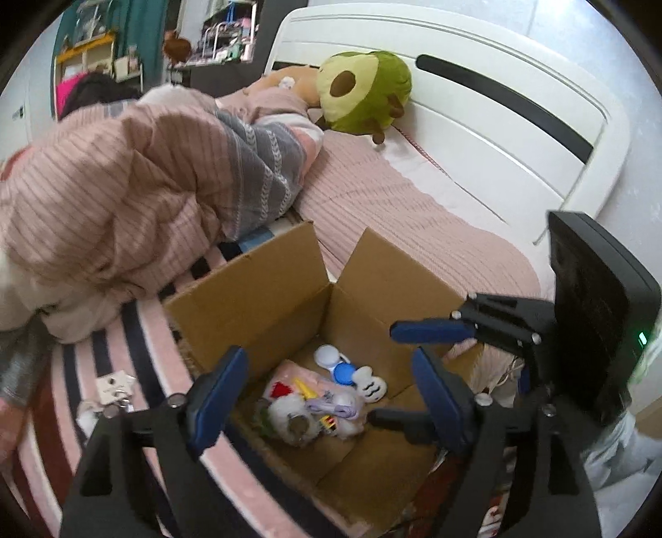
> Give me the range from the camera to the box at (265, 289).
20.2 centimeters
> Please compute the straight-line distance between the box at (265, 289) and pixel (127, 242).
21.2 centimeters
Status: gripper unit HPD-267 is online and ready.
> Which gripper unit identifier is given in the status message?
HPD-267
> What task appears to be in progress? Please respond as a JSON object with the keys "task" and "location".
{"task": "placing small items into or removing them from a cardboard box", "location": "on a bed"}
> Please verify whether the lens is less than 30 centimeters from pixel (242, 271). (Y/N)
Y
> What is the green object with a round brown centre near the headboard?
It is a plush toy shaped like an avocado.
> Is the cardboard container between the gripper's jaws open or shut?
The cardboard container is open, with its flaps spread outward.
